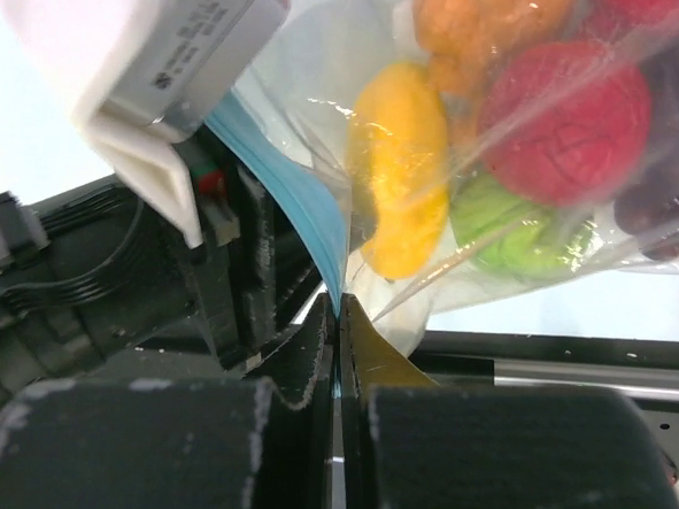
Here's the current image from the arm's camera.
### what is distance of pixel (216, 318) to the camera
Report lengths in centimetres. Tell me briefly.
Relative to the camera, pixel (216, 318) sits at a depth of 16.5cm.

### Who is nearer to the camera, pixel (222, 118) or pixel (494, 229)? Tell me briefly.
Checking pixel (222, 118) against pixel (494, 229), the one with less depth is pixel (222, 118).

### Find the distance between pixel (1, 91) and the camera. Report lengths in centimetres. Tell me briefly.
The camera sees pixel (1, 91) at a depth of 34.9cm.

### Distance from pixel (494, 229) to pixel (1, 91) (centimetres)? Tell me briefly.
As the crow flies, pixel (1, 91) to pixel (494, 229) is 37.9cm.

### Which one's further back, pixel (209, 375) or pixel (132, 287)? Tell me briefly.
Of pixel (209, 375) and pixel (132, 287), the one farther from the camera is pixel (209, 375).

